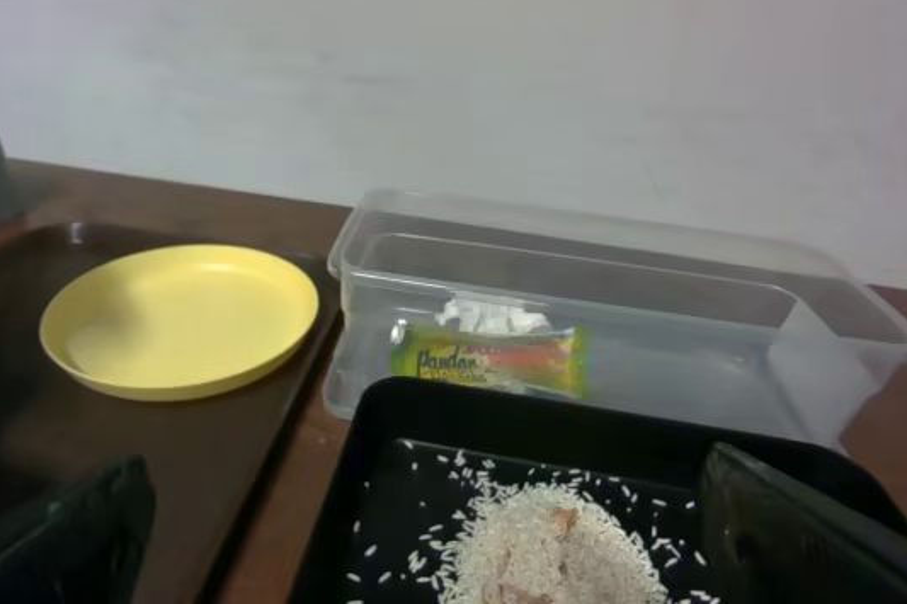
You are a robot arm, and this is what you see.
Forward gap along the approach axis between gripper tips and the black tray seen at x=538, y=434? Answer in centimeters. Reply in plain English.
The along-axis distance from the fingertips to the black tray seen at x=538, y=434 works out to 17.5 cm.
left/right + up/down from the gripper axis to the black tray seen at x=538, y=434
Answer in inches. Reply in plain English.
In the end effector's frame, pointing the fingers straight at the black tray seen at x=538, y=434 calls for a shift of 2.7 in right and 5.0 in down.
